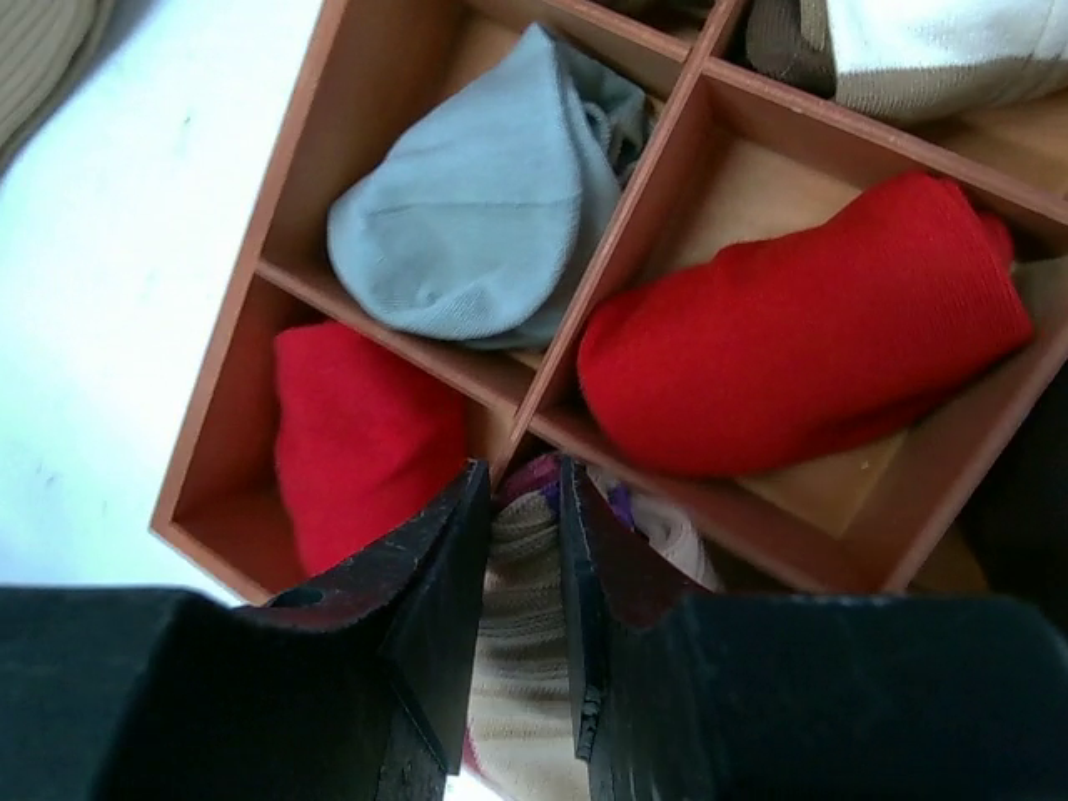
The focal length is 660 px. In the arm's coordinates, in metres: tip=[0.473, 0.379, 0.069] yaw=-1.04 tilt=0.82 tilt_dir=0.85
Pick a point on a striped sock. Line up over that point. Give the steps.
Striped sock: pixel (526, 634)
Going straight down, the gripper lands at: (530, 474)
Offset right in the picture ≈ 0.006 m
Offset up in the picture ≈ -0.030 m
Picture right, in the arm's axes = (cos(yaw), sin(yaw)) = (cos(-1.04), sin(-1.04)) = (0.506, -0.862)
Picture up, in the arm's axes = (-sin(yaw), cos(yaw)) = (0.862, 0.506)
Move = offset right × picture right + offset up × picture up = 0.006 × (0.506, -0.862) + (-0.030) × (0.862, 0.506) = (-0.023, -0.020) m
New position = tip + move = (0.473, 0.379) + (-0.023, -0.020) = (0.450, 0.359) m
Length of the move = √((-0.023)² + (-0.020)²) = 0.030 m
Lined up before the move (within 0.02 m)? 0.030 ≥ 0.02, so no
